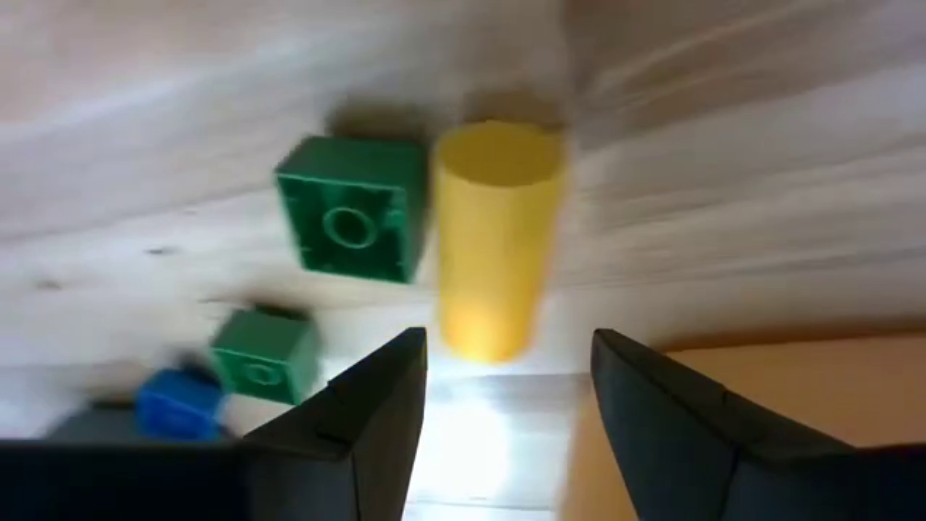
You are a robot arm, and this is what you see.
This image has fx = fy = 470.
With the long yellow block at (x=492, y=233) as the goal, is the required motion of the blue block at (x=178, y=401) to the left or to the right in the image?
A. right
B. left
A.
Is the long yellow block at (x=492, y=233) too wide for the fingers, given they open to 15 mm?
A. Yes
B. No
A.
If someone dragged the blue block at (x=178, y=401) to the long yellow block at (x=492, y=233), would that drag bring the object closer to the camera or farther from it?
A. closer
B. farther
A.
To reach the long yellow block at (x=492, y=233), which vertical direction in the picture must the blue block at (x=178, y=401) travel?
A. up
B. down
A.
